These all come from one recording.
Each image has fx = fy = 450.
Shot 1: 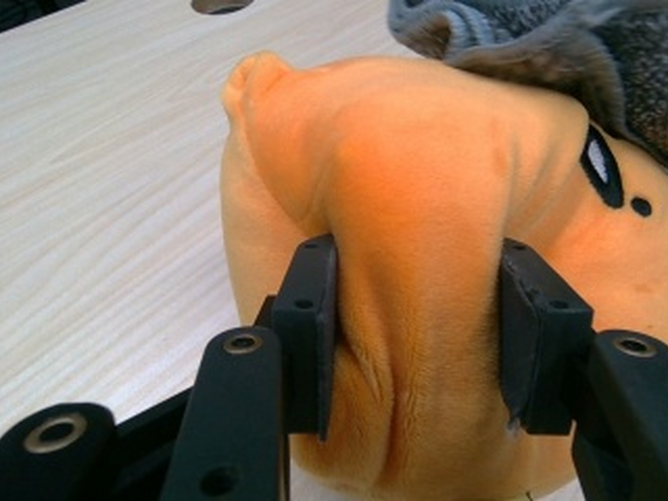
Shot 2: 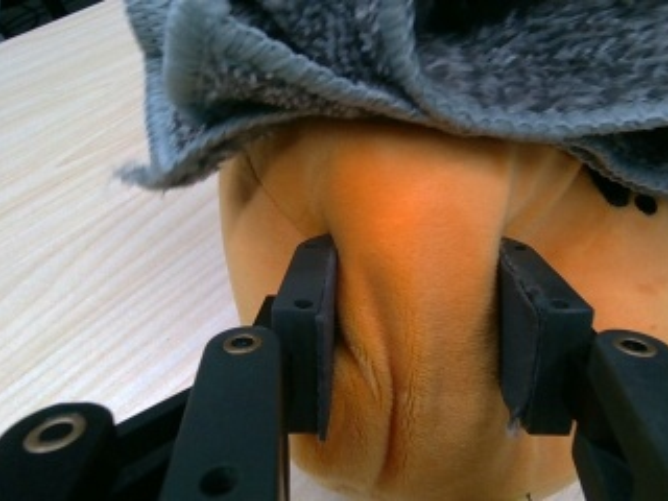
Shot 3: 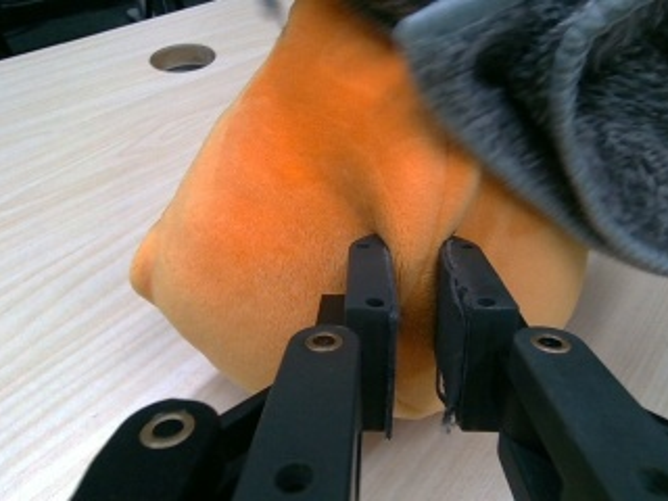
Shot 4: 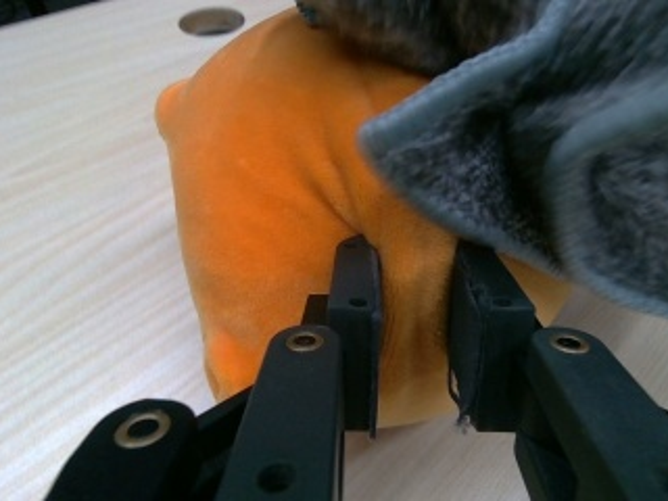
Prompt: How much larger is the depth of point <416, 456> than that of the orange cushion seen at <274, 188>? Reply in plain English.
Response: Point <416, 456> sits 0.05 m further back.

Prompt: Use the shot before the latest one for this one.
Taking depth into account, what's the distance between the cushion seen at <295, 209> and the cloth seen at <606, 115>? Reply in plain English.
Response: roughly 0.09 m

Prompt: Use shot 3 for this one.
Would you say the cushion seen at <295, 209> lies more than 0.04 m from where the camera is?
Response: yes

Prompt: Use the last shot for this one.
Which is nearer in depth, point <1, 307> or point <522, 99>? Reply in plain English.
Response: Point <522, 99>, by the look of it.

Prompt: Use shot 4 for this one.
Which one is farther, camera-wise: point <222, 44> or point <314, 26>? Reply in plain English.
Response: That's point <222, 44>.

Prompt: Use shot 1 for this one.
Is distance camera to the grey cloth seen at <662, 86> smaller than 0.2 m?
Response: yes

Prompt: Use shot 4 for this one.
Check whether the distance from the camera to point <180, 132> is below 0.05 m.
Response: no

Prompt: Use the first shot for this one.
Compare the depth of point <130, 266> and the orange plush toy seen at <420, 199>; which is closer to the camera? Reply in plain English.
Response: The orange plush toy seen at <420, 199> is closest.

